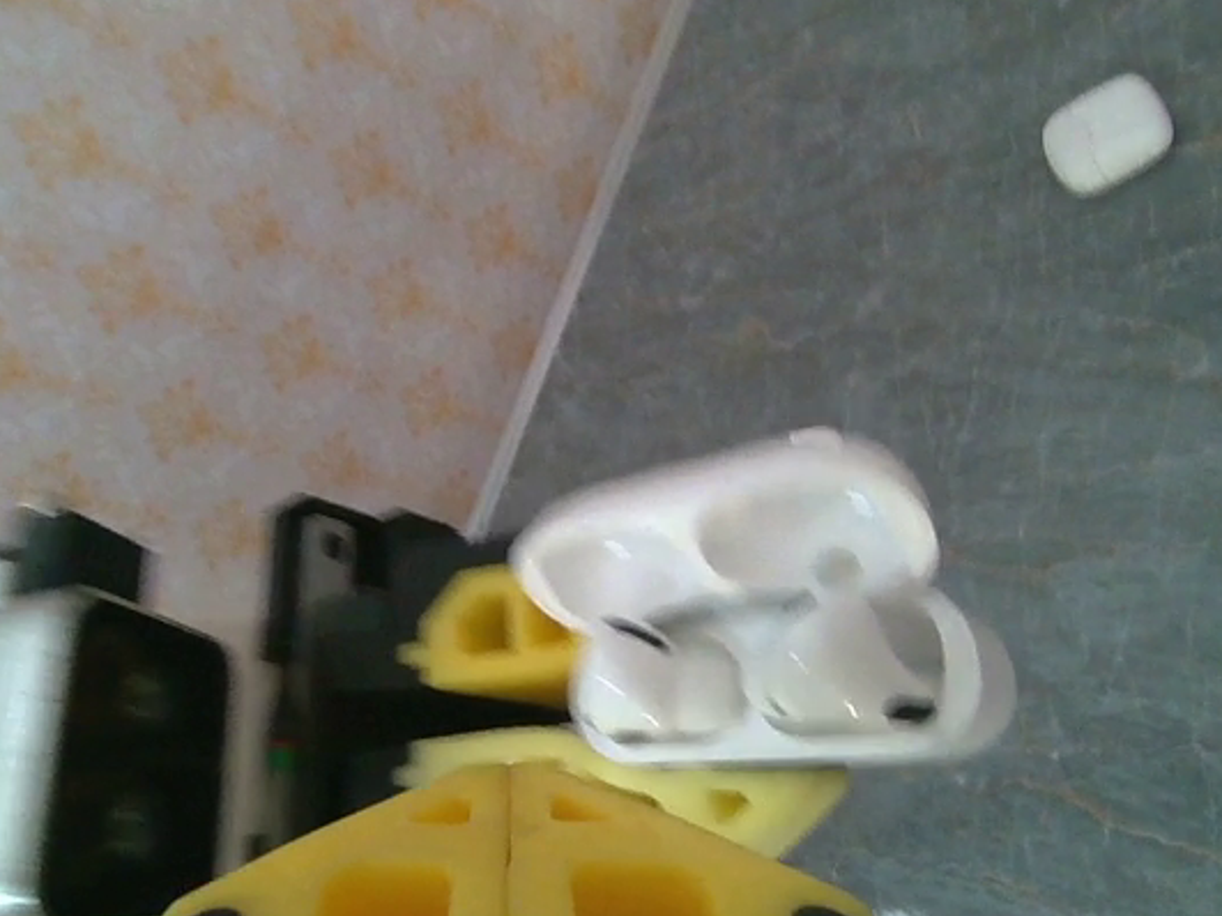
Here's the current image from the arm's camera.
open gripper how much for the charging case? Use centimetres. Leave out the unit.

5.0

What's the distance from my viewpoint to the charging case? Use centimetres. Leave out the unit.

12.2

